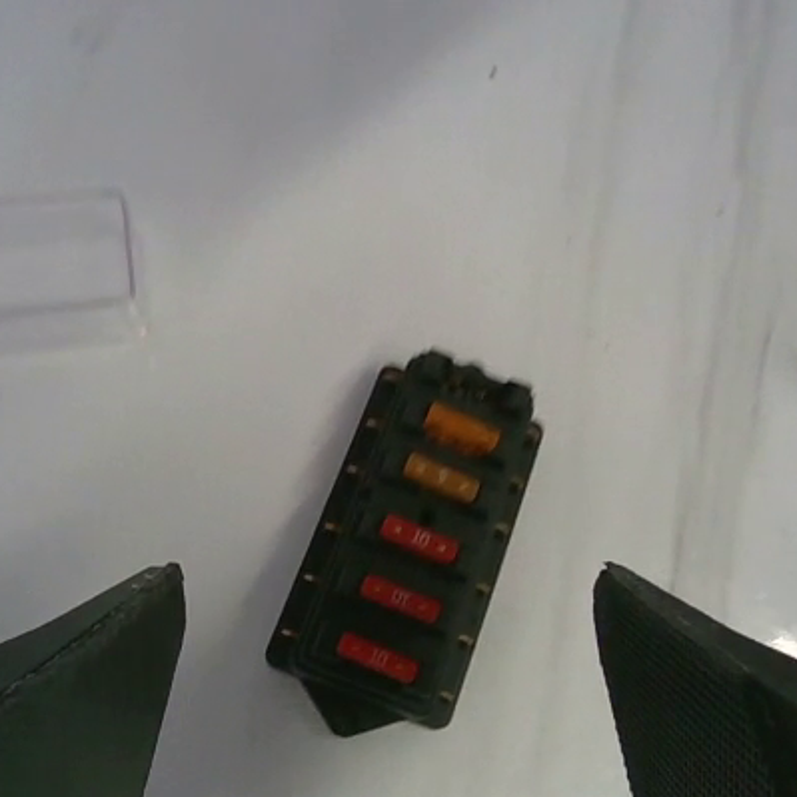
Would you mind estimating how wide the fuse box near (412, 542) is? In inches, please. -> ~1.9 in
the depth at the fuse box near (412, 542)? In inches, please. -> ~7.5 in
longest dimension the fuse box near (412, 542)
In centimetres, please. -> ~10.4 cm
